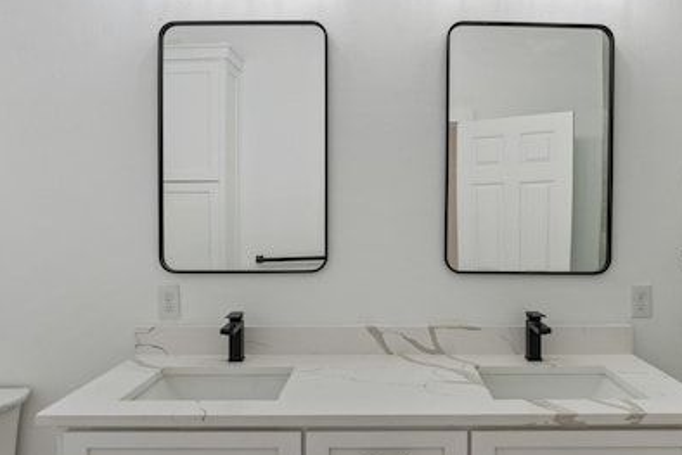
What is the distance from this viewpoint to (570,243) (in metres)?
1.99

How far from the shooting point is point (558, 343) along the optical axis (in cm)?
200

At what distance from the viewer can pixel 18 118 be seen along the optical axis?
7.20 feet

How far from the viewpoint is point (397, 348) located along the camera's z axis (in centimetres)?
207

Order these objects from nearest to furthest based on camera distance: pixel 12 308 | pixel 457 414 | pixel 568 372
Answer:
1. pixel 457 414
2. pixel 568 372
3. pixel 12 308

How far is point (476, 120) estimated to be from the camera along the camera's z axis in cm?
202

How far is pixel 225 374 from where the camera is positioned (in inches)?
77.9

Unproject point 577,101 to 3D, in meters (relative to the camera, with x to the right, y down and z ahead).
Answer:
(0.79, -0.42, 1.99)

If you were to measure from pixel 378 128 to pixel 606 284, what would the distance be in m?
0.94

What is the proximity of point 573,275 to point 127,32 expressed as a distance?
1711mm

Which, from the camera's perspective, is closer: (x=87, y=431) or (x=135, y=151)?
(x=87, y=431)

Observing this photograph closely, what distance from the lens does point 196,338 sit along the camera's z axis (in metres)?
2.13

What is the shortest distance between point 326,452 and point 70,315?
1.13 m

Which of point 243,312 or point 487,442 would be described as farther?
point 243,312

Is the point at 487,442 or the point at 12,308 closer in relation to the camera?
the point at 487,442

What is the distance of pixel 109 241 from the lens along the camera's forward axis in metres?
2.17

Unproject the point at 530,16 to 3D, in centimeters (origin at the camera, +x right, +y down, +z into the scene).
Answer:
(64, -71, 203)

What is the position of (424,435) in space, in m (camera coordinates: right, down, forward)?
(0.21, 0.51, 1.48)

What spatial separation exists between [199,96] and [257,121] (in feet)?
0.69

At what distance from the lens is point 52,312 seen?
86.1 inches

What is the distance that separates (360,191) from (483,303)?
0.57 meters

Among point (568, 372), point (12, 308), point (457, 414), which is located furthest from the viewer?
point (12, 308)

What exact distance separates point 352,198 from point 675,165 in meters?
1.11
